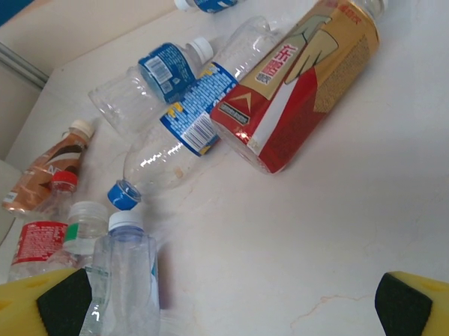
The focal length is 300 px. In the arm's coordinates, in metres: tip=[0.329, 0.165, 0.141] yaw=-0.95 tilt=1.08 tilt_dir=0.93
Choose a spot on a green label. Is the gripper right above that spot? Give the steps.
Green label: pixel (70, 235)
Spot straight below the gripper: (330, 318)
Offset right in the image ≈ -0.236 m
Offset up in the image ≈ 0.083 m
Image right, in the arm's axes = (cos(yaw), sin(yaw)) = (cos(-0.95), sin(-0.95)) = (0.582, -0.813)
Image up, in the arm's axes = (-sin(yaw), cos(yaw)) = (0.813, 0.582)
Move = offset right × image right + offset up × image up = -0.236 × (0.582, -0.813) + 0.083 × (0.813, 0.582) = (-0.070, 0.240) m
New position = tip + move = (0.329, 0.165) + (-0.070, 0.240) = (0.259, 0.405) m
Length of the move = √((-0.070)² + 0.240²) = 0.250 m
Lined up (within 0.02 m)? 0.250 ≥ 0.02, so no
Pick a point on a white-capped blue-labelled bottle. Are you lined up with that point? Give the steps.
White-capped blue-labelled bottle: pixel (134, 97)
Spot straight below the gripper: (330, 318)
Offset right in the image ≈ -0.175 m
Offset up in the image ≈ 0.240 m
Image right, in the arm's axes = (cos(yaw), sin(yaw)) = (cos(-0.95), sin(-0.95)) = (0.582, -0.813)
Image up, in the arm's axes = (-sin(yaw), cos(yaw)) = (0.813, 0.582)
Move = offset right × image right + offset up × image up = -0.175 × (0.582, -0.813) + 0.240 × (0.813, 0.582) = (0.093, 0.282) m
New position = tip + move = (0.329, 0.165) + (0.093, 0.282) = (0.422, 0.447) m
Length of the move = √(0.093² + 0.282²) = 0.297 m
Lined up (within 0.02 m)? 0.297 ≥ 0.02, so no
